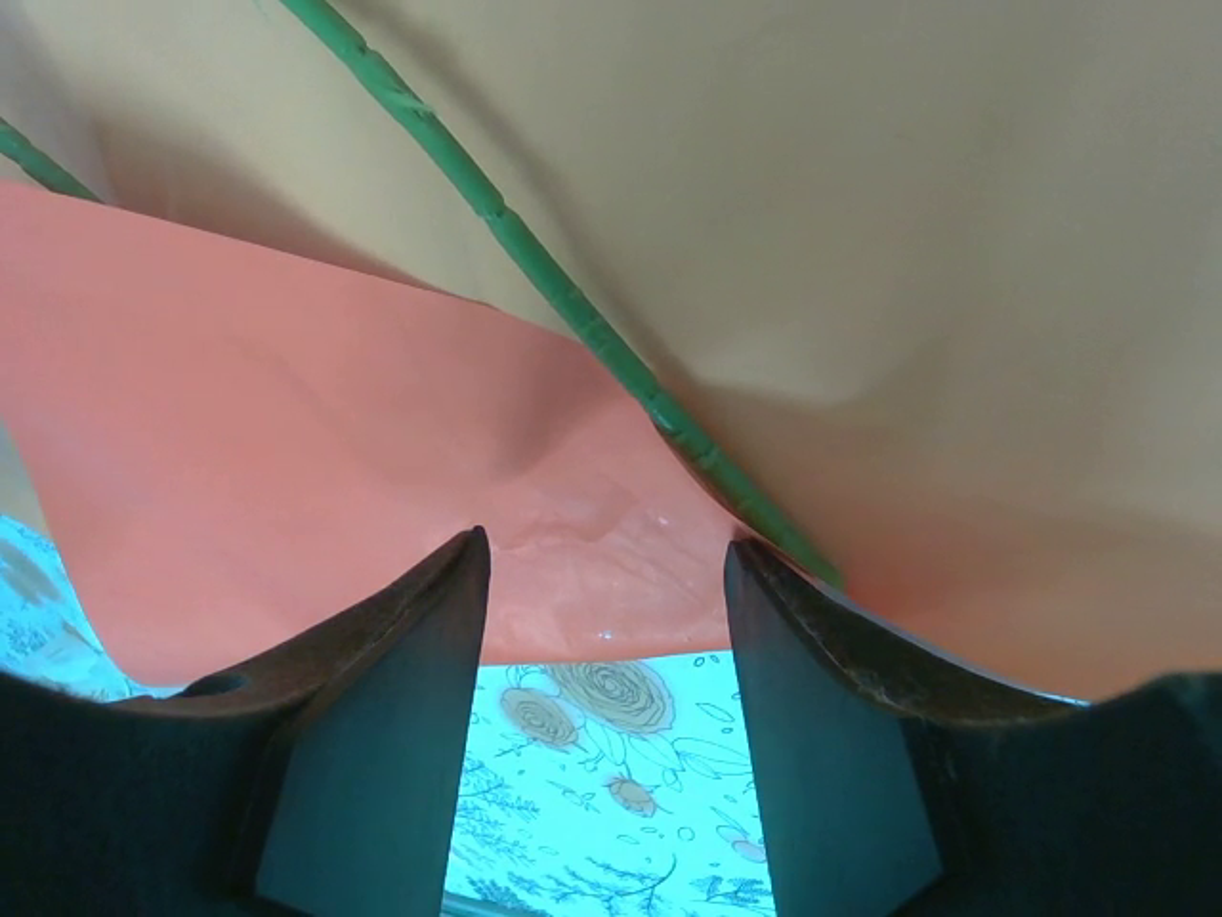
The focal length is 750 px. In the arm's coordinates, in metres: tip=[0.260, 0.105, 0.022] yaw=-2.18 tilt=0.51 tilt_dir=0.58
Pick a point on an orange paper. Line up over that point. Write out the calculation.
Orange paper: at (252, 428)
Where the gripper would land: (629, 520)
Offset right in the image ≈ -0.102 m
Offset up in the image ≈ -0.005 m (measured parallel to the ground, though from here the point appears above the landing spot)
Image right, in the arm's axes = (cos(yaw), sin(yaw)) = (cos(-2.18), sin(-2.18)) = (-0.572, -0.820)
Image up, in the arm's axes = (-sin(yaw), cos(yaw)) = (0.820, -0.572)
Move = offset right × image right + offset up × image up = -0.102 × (-0.572, -0.820) + (-0.005) × (0.820, -0.572) = (0.054, 0.086) m
Goal = tip + move = (0.260, 0.105) + (0.054, 0.086) = (0.314, 0.191) m
Length of the move = √(0.054² + 0.086²) = 0.102 m
Lined up before the move (within 0.02 m)? 0.102 ≥ 0.02, so no
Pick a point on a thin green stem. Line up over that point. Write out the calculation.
Thin green stem: at (405, 106)
Where the gripper would land: (629, 520)
Offset right in the image ≈ -0.040 m
Offset up in the image ≈ 0.076 m
Image right, in the arm's axes = (cos(yaw), sin(yaw)) = (cos(-2.18), sin(-2.18)) = (-0.572, -0.820)
Image up, in the arm's axes = (-sin(yaw), cos(yaw)) = (0.820, -0.572)
Move = offset right × image right + offset up × image up = -0.040 × (-0.572, -0.820) + 0.076 × (0.820, -0.572) = (0.085, -0.011) m
Goal = tip + move = (0.260, 0.105) + (0.085, -0.011) = (0.345, 0.094) m
Length of the move = √(0.085² + (-0.011)²) = 0.086 m
Lined up before the move (within 0.02 m)? 0.086 ≥ 0.02, so no
